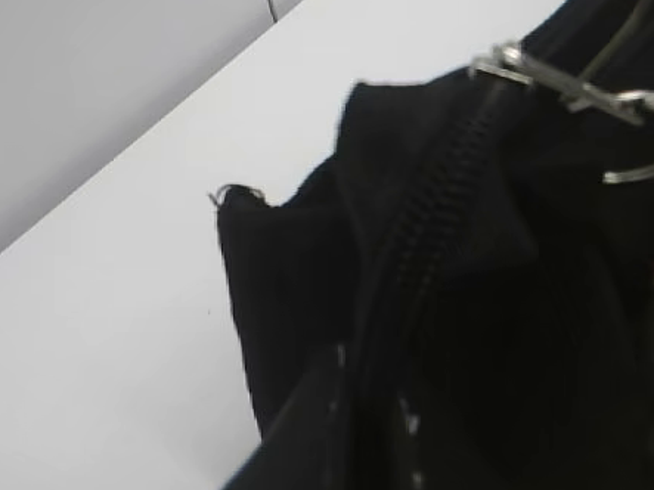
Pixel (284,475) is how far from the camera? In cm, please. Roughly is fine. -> 8
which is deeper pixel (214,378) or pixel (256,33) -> pixel (256,33)
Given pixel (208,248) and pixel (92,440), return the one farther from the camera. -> pixel (208,248)
